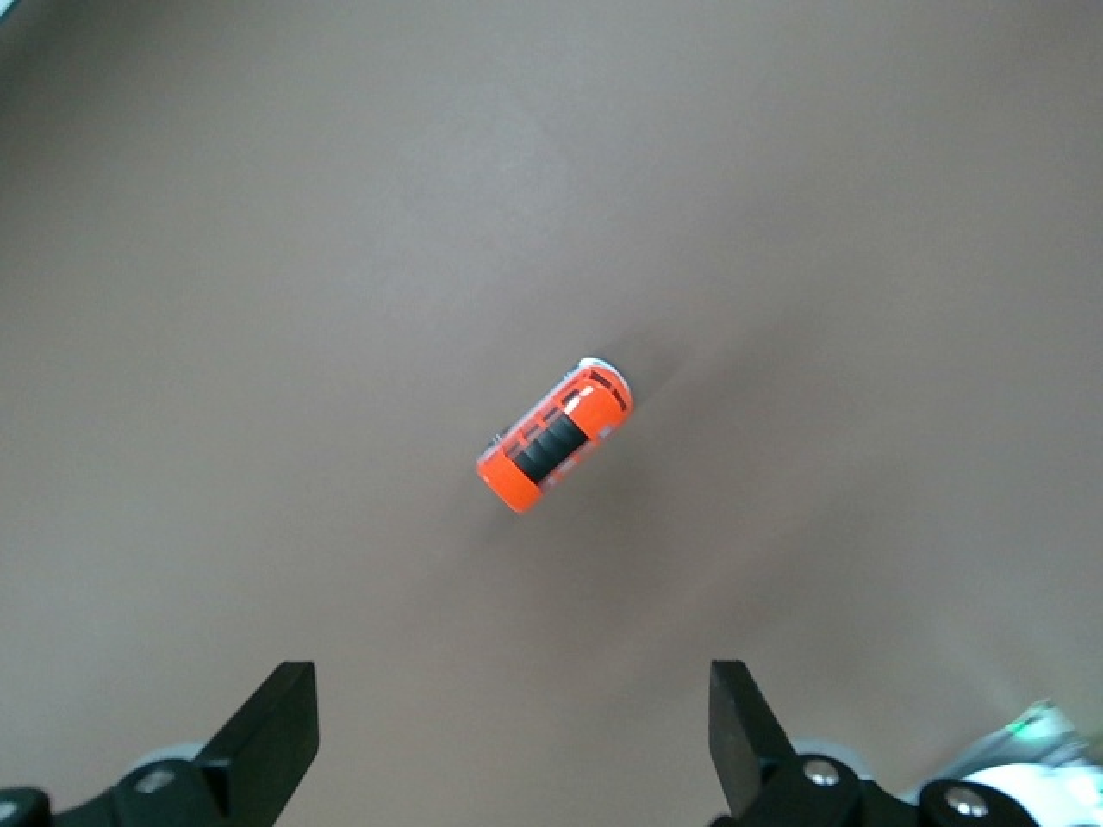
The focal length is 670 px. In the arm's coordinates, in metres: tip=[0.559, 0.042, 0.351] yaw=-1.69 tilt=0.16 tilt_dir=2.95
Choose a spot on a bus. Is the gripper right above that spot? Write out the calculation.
Bus: pixel (552, 438)
Where the gripper would land: (546, 401)
Gap right in the picture ≈ 0.004 m
Gap up in the picture ≈ -0.023 m
Picture right, in the arm's axes = (cos(yaw), sin(yaw)) = (cos(-1.69), sin(-1.69)) = (-0.119, -0.993)
Picture up, in the arm's axes = (-sin(yaw), cos(yaw)) = (0.993, -0.119)
Move = gap right × picture right + gap up × picture up = 0.004 × (-0.119, -0.993) + (-0.023) × (0.993, -0.119) = (-0.023, -0.001) m
Goal = tip + move = (0.559, 0.042) + (-0.023, -0.001) = (0.536, 0.041) m
Distance to move = √((-0.023)² + (-0.001)²) = 0.023 m
Lined up (within 0.02 m)? 0.023 ≥ 0.02, so no
